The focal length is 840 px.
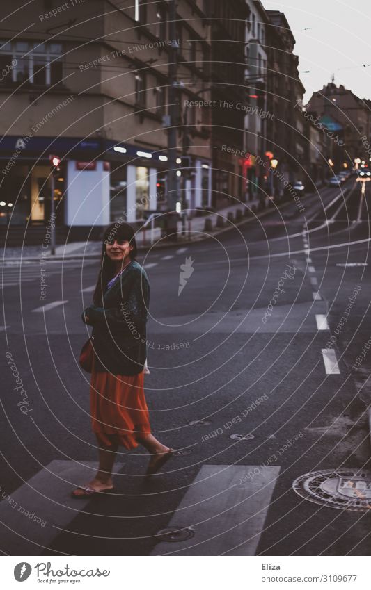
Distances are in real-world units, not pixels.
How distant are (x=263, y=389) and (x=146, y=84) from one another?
113 ft

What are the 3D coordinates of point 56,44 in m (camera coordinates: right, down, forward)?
(-5.38, -10.44, 34.88)

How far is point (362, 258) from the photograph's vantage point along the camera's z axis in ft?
84.3

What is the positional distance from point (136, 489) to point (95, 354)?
104cm

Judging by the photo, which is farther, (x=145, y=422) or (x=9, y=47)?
(x=9, y=47)

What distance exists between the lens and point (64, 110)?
35.7 meters

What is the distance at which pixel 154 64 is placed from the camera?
4169 centimetres

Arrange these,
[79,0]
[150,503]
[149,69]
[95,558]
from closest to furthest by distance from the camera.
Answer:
[95,558], [150,503], [79,0], [149,69]

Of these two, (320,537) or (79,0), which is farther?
(79,0)

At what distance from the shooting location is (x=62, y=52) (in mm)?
35000

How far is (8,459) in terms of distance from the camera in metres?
6.83

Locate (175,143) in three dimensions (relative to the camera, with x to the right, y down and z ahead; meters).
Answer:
(-0.42, -6.15, 34.00)

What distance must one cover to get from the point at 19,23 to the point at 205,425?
99.0 ft

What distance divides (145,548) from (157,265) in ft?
67.7

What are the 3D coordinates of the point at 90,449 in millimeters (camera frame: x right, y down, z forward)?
(-803, 1316, 7117)

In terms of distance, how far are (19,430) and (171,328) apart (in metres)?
5.90

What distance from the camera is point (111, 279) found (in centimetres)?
610

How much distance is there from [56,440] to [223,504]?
2199 millimetres

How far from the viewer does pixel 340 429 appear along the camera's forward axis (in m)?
7.65

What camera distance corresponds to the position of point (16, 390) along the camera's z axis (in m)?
9.34

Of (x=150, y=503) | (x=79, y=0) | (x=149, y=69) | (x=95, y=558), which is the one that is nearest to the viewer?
(x=95, y=558)

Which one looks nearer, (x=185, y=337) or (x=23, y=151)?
(x=185, y=337)

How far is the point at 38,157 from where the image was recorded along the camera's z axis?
115 feet
